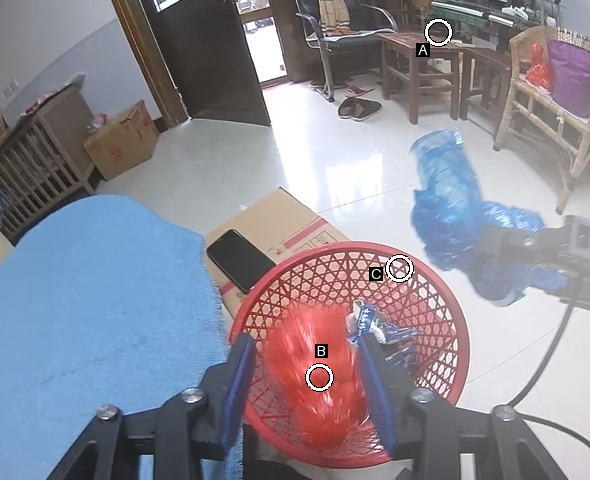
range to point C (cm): 32.0
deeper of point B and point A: point A
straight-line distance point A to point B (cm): 248.4
